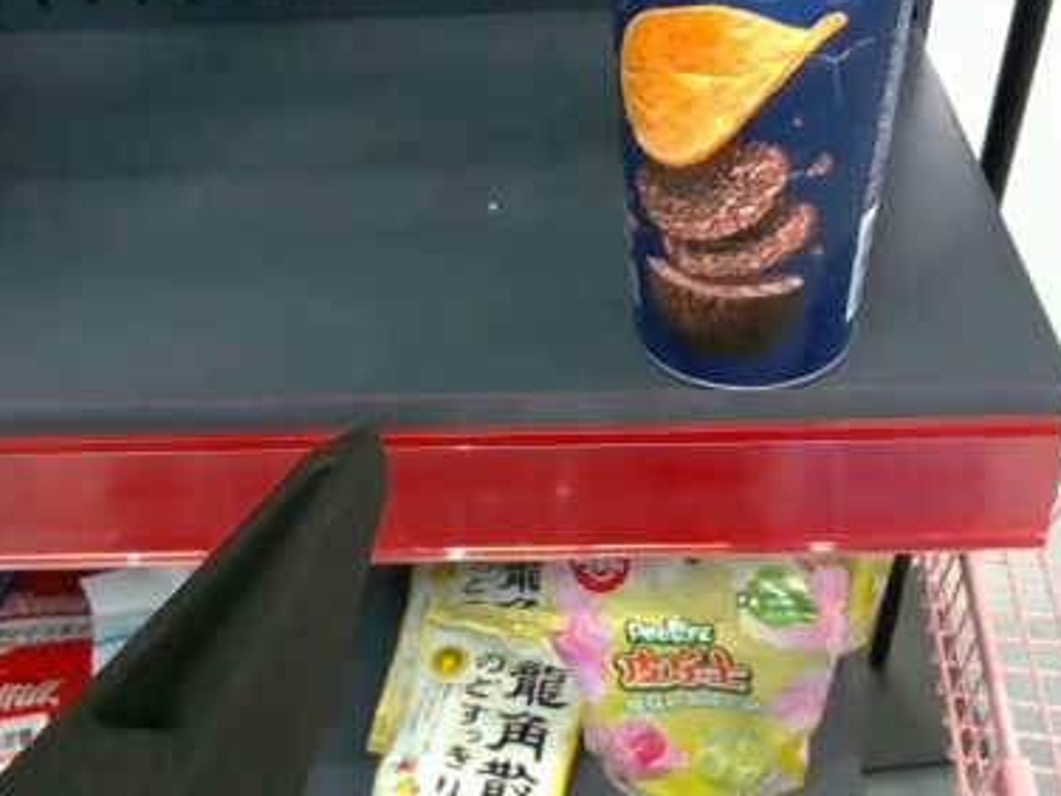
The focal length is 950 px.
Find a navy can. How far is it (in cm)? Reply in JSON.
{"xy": [760, 63], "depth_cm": 20.0}
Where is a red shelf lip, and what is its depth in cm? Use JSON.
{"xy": [935, 481], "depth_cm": 27.0}
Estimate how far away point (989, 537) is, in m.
0.278
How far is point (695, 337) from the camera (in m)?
0.255
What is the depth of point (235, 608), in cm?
9.0
